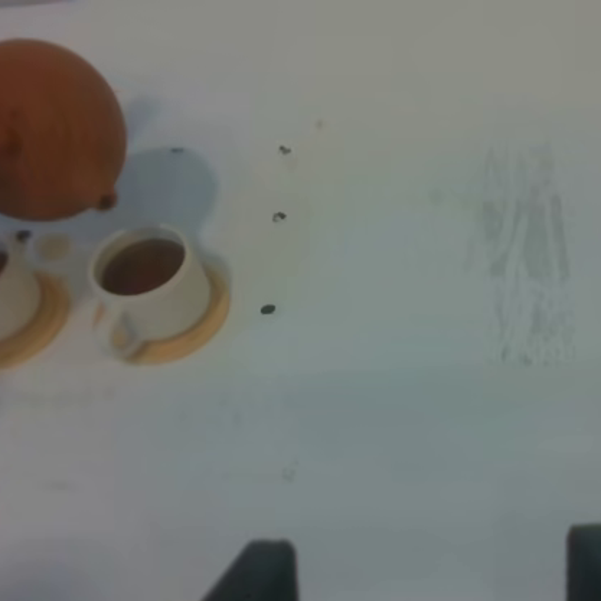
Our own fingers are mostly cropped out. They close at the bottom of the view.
Where does the brown teapot sit laterally compared with the fingertips in cm?
17.1 left
How far must you still advance to be level with the brown teapot in cm?
32.4
